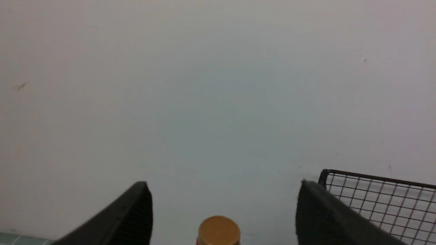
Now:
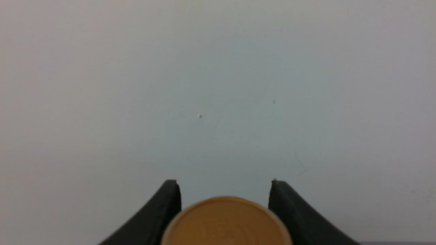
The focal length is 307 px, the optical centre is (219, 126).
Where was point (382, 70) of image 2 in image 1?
out of view
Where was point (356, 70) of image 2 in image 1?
out of view
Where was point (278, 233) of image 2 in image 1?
on the gripper
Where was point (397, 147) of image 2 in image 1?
out of view
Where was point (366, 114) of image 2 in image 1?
out of view
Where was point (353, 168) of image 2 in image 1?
out of view
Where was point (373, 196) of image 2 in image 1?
out of view
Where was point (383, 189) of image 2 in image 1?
out of view
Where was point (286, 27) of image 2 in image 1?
out of view
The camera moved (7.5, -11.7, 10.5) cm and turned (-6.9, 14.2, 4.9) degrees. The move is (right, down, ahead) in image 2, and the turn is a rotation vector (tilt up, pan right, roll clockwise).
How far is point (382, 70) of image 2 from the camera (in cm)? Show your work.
Same point in image 1: out of view, so can't triangulate
Estimated depth ≈ 24.8 cm
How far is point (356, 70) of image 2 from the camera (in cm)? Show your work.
Same point in image 1: out of view, so can't triangulate
Estimated depth ≈ 24.7 cm
